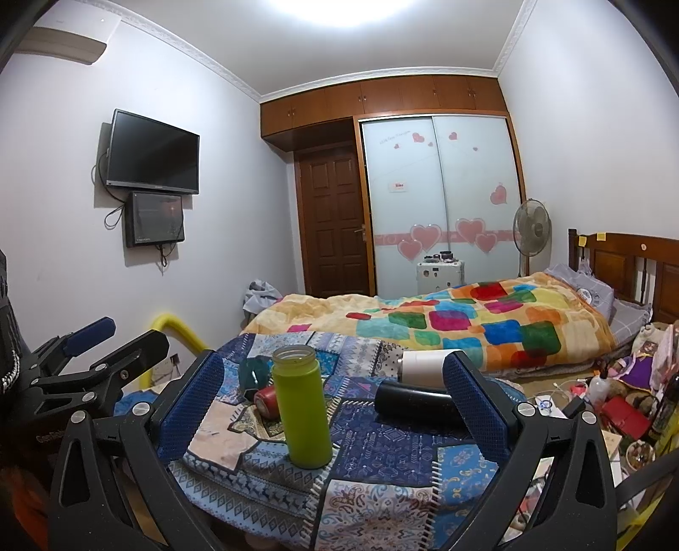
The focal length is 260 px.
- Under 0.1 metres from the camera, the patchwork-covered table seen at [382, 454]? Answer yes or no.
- No.
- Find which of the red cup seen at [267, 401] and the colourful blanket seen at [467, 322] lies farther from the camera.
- The colourful blanket.
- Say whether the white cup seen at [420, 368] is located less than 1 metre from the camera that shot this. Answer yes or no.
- Yes.
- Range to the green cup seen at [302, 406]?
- 0.294 metres.
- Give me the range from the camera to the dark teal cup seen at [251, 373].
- 0.517 metres.
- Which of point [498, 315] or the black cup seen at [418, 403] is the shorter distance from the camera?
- The black cup seen at [418, 403].
